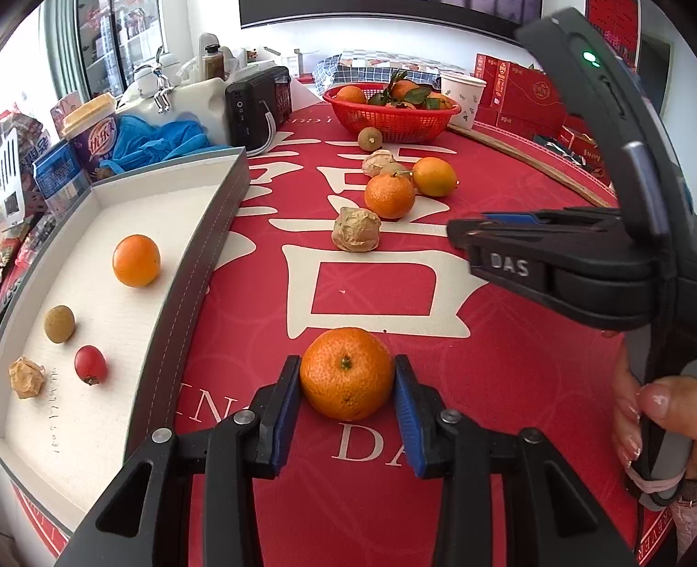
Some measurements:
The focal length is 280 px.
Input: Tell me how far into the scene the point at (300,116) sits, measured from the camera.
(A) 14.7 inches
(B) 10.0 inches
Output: A
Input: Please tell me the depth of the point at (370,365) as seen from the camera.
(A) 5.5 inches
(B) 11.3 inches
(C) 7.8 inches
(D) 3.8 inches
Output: D
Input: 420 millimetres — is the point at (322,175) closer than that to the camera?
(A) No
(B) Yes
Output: B
